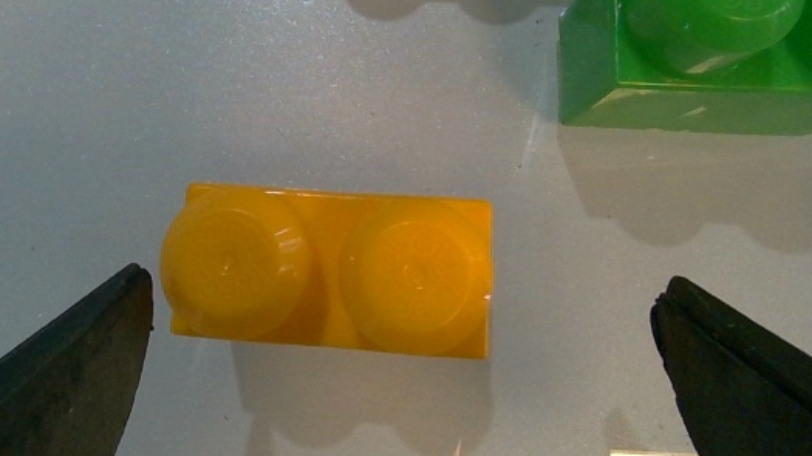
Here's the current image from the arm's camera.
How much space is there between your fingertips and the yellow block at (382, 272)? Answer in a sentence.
The Euclidean distance from the gripper fingertips to the yellow block is 0.5 centimetres.
